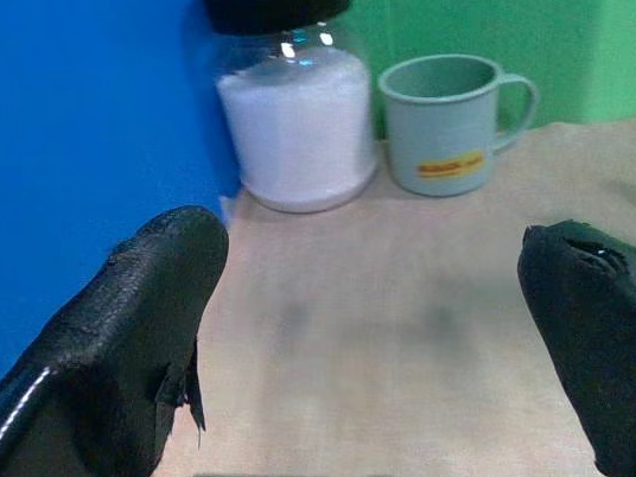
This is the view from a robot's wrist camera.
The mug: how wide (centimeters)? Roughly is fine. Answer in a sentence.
In reality, the mug is 10 cm wide.
